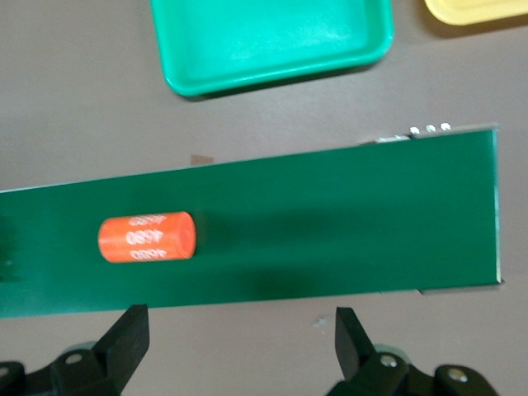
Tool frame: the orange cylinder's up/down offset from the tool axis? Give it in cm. 1 up
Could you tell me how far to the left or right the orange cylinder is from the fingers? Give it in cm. 8 left
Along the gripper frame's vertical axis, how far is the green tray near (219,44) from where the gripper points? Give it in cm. 21 up
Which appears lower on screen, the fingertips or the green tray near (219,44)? the fingertips
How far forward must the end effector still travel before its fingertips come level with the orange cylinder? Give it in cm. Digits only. 13
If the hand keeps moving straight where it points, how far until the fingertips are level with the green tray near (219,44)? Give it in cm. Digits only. 23
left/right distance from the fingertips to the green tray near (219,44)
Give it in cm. 4 left
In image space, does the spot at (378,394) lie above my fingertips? no
